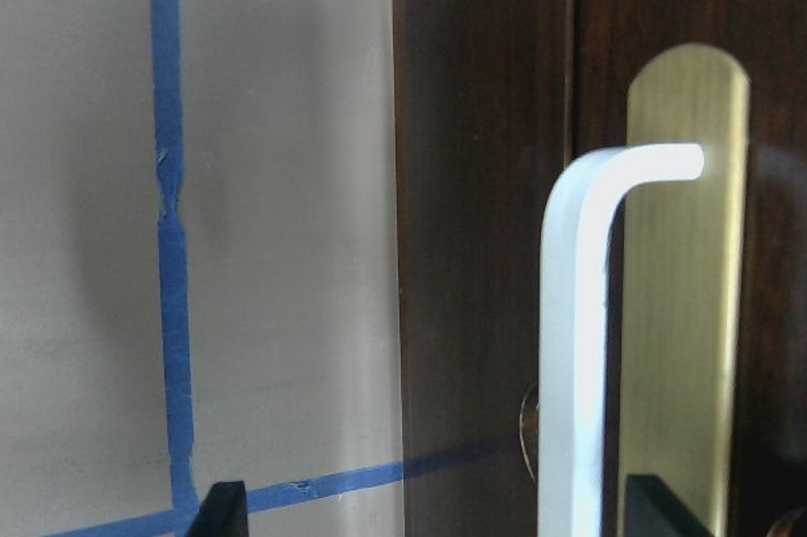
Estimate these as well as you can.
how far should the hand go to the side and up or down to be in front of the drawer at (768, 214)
6.6 centimetres right, 7.2 centimetres up
